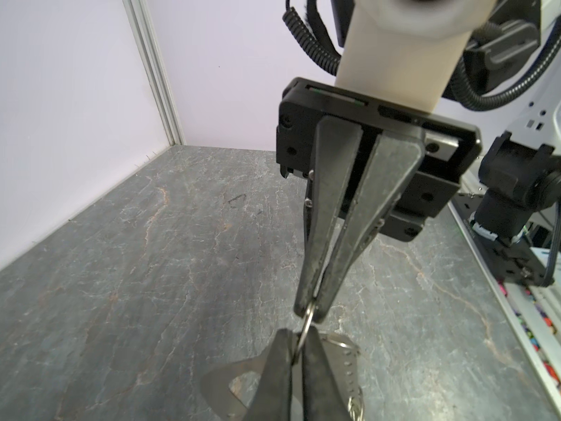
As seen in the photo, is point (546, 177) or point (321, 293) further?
point (546, 177)

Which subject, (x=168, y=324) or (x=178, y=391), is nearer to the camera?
(x=178, y=391)

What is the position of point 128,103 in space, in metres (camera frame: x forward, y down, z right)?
(0.616, -0.253, -0.383)

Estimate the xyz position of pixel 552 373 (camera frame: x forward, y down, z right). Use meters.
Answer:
(0.232, 0.158, 0.282)

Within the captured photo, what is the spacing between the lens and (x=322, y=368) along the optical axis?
0.233 ft

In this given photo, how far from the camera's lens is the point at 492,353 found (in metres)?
0.246

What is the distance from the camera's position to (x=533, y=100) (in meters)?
0.281

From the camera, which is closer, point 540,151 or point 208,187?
point 540,151

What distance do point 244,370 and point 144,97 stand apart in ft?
2.259

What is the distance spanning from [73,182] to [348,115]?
0.601m

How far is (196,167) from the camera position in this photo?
608 millimetres

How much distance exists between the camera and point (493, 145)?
0.326 m

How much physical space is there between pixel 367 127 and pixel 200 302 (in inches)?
11.54

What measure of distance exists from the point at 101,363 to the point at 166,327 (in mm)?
66

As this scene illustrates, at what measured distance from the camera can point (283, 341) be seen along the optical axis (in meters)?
0.083

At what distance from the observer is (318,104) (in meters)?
0.118

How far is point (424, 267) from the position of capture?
335mm

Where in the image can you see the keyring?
(306, 324)
